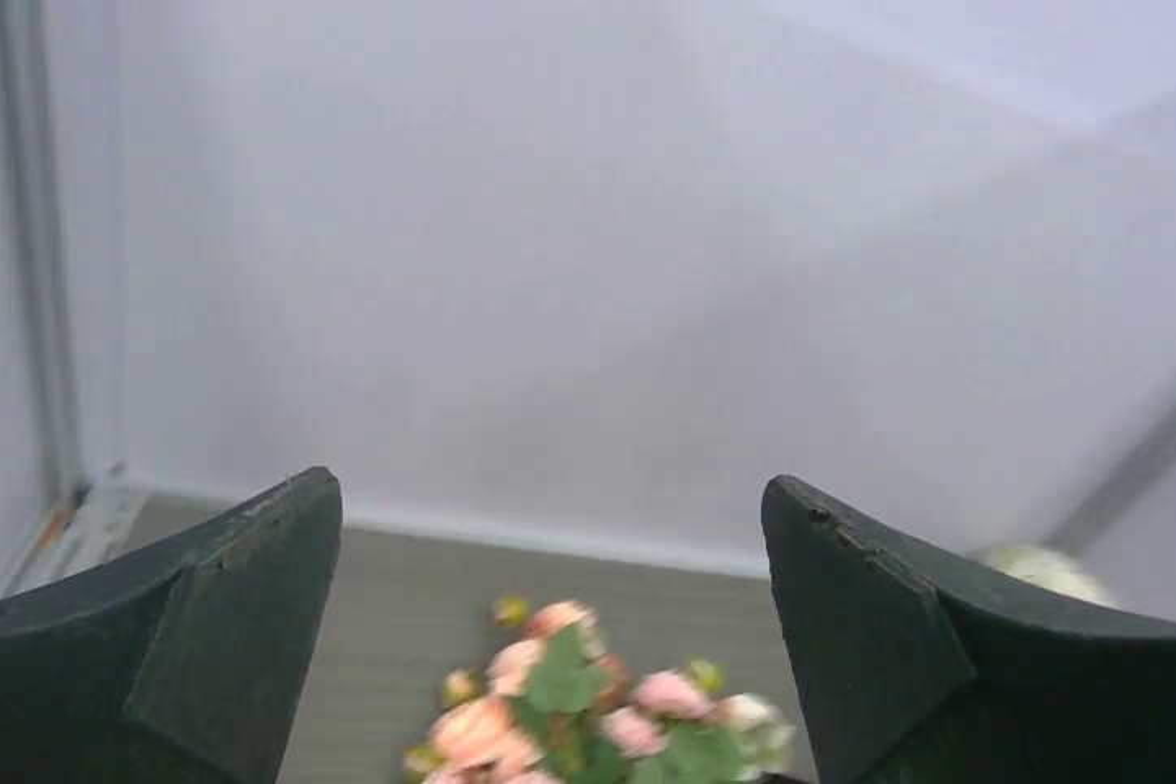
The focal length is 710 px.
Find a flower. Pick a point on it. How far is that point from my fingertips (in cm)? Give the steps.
Where the fingertips would meet: pixel (548, 481), depth ≈ 14.9 cm
Flower: pixel (668, 694), depth ≈ 62.8 cm
Forward = object depth − fingertip depth = 62.8 − 14.9 = 47.9 cm
Right of the fingertips ≈ 10.0 cm
Down from the fingertips ≈ 24.8 cm
Distance = √(forward² + right² + down²) = √(47.9² + 10.0² + 24.8²) = 54.9 cm
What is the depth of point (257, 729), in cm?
10.6
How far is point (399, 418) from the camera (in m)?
0.72
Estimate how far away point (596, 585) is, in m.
0.78
